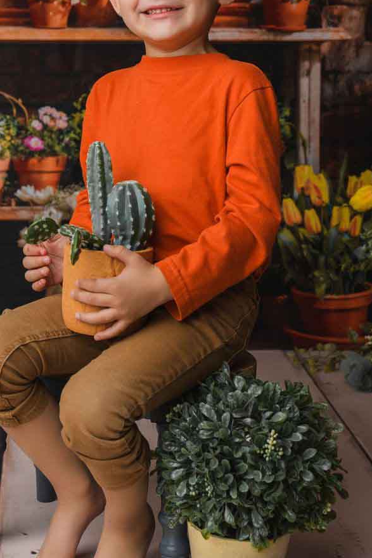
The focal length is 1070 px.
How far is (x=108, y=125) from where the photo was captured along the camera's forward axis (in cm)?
186

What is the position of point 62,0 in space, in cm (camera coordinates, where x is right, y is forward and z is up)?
(-35, 292, 78)

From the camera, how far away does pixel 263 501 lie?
1601 mm

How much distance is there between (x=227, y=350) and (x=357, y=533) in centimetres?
48

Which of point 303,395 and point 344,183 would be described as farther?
point 344,183

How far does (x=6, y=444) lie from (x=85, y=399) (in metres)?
0.36

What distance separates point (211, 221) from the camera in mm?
1779

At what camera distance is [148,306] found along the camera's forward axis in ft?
5.41

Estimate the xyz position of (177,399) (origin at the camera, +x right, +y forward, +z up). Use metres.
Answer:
(-0.02, 1.75, -0.19)

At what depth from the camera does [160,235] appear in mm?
1779

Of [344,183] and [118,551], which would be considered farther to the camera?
[344,183]

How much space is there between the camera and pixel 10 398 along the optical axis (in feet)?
5.79

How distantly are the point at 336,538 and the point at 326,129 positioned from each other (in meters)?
1.48

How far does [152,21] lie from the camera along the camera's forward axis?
5.70ft

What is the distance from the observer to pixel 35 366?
69.4 inches

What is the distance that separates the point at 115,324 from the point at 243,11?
1642mm

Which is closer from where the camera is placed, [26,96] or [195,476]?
[195,476]

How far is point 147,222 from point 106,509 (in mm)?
465

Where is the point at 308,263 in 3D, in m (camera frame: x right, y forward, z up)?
(0.34, 3.00, 0.05)

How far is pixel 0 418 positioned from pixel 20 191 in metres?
1.37

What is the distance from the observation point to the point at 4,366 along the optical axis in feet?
5.70
